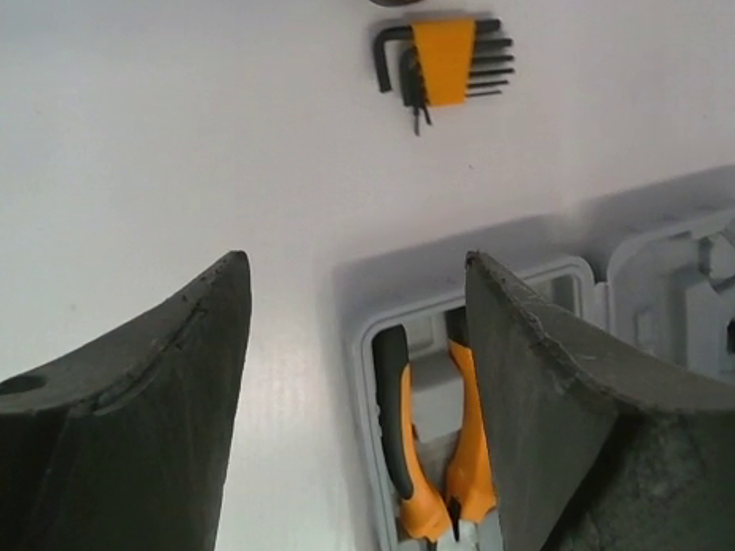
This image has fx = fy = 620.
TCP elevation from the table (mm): 107
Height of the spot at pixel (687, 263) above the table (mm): 16
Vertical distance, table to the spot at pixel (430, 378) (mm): 15
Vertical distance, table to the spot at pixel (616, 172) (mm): 0
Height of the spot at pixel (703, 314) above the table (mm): 18
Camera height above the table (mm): 241
